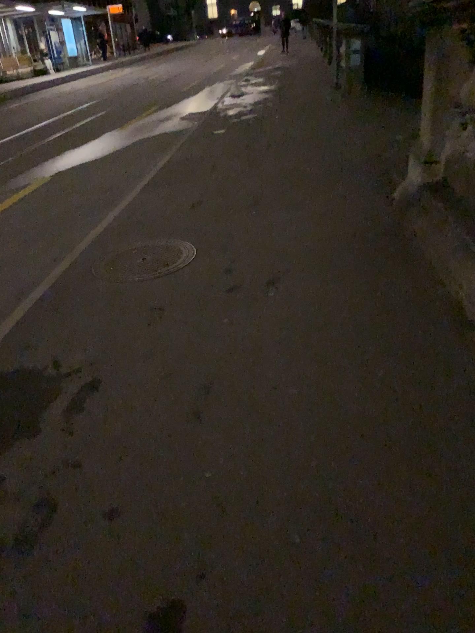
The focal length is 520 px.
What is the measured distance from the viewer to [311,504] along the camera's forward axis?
1.67 meters

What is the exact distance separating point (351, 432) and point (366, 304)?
1003mm

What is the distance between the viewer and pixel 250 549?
1550 mm

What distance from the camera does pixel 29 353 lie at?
274 centimetres

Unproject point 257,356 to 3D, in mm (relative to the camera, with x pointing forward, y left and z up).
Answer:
(2449, -97, -217)

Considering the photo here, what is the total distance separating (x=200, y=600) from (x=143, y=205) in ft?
13.0

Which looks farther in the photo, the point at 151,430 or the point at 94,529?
the point at 151,430

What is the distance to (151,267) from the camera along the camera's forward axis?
3.57m

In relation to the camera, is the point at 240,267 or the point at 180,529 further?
the point at 240,267

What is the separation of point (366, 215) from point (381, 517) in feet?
8.98

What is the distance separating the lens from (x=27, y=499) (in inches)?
71.9

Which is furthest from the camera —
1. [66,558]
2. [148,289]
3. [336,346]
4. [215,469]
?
[148,289]

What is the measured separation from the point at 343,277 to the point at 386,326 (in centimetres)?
61

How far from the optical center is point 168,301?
10.0ft

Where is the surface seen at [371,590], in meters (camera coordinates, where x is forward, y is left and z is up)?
(1.39, -0.36, -0.75)

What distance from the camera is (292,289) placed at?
3021mm

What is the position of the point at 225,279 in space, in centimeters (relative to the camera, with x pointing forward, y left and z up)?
(325, 7, 19)

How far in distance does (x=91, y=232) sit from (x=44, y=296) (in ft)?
3.99

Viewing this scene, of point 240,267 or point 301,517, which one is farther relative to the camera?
point 240,267

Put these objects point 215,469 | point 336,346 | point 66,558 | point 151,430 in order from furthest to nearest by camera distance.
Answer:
1. point 336,346
2. point 151,430
3. point 215,469
4. point 66,558

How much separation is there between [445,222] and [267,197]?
202 centimetres

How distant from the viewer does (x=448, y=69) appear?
3.23 metres

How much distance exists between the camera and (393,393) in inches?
82.7
